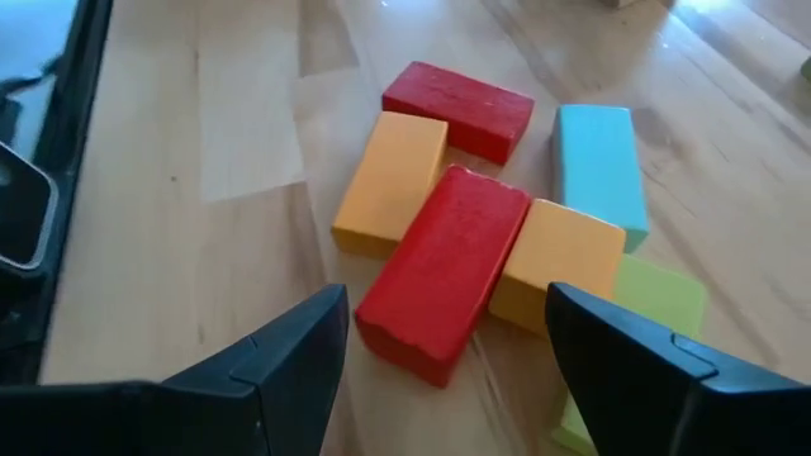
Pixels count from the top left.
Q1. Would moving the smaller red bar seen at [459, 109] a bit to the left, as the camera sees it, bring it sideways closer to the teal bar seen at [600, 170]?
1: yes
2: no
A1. 2: no

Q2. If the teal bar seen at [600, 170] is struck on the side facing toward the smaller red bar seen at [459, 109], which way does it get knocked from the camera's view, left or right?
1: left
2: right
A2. 2: right

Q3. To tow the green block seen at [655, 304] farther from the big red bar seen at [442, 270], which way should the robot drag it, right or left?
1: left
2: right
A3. 2: right

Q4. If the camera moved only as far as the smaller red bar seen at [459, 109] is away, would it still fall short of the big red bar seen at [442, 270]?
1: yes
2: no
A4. 2: no

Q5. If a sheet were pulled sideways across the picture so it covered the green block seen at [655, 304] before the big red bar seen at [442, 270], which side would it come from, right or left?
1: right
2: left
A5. 1: right

